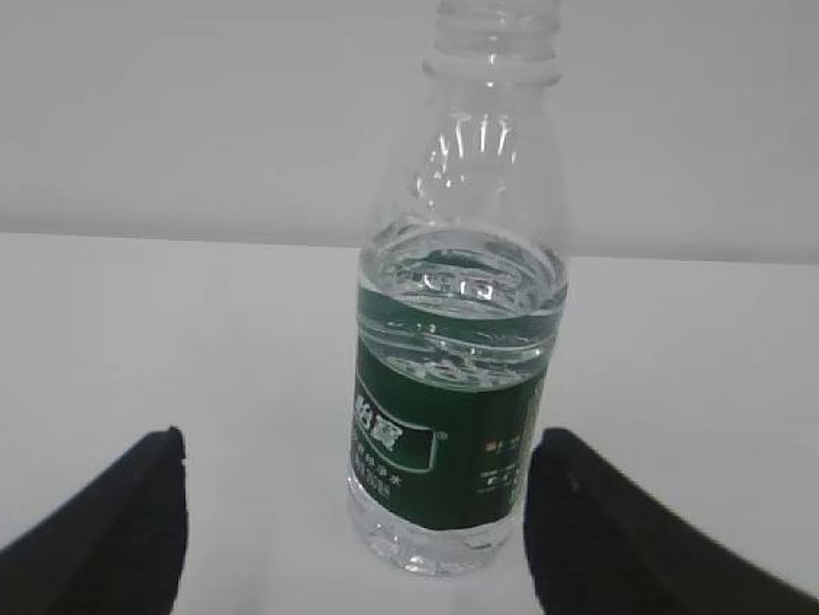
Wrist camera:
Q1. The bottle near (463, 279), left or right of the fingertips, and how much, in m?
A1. right by 0.031

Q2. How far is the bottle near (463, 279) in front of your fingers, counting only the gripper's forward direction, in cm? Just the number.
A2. 7.2

